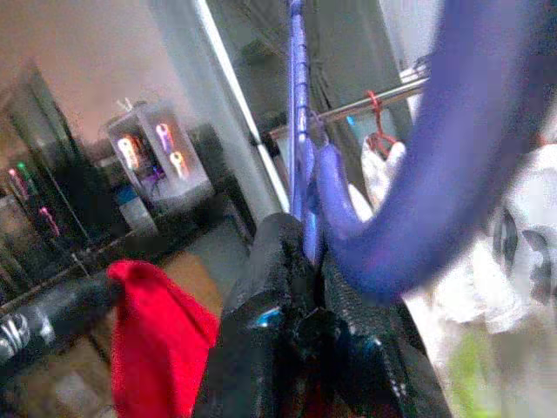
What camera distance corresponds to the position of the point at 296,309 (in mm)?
62

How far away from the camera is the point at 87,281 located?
0.637 feet

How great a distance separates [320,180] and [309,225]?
11mm

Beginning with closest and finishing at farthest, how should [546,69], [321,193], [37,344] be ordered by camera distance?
[546,69] → [321,193] → [37,344]

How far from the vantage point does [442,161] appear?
52 millimetres

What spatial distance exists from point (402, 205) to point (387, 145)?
534 mm

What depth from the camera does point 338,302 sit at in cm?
6.5

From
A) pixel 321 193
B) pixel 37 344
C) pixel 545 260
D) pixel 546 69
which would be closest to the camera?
pixel 546 69

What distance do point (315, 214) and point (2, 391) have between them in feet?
0.595

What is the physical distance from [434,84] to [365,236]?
2.8 cm

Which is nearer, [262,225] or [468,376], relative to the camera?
[262,225]

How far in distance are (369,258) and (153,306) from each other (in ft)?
0.586

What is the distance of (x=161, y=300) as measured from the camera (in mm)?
212

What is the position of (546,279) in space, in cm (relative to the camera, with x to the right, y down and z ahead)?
(33.1, 9.1, 42.5)

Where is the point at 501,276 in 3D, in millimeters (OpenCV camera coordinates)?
(264, 83, 408)

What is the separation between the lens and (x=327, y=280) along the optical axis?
0.068 m

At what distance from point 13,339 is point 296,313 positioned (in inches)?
6.59

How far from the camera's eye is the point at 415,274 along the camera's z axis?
0.189ft

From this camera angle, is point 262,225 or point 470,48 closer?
point 470,48

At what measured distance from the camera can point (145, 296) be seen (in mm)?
209

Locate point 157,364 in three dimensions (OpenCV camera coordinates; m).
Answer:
(-0.065, 0.086, 0.187)

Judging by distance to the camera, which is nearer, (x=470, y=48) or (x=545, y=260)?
(x=470, y=48)

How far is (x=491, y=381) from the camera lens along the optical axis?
524mm
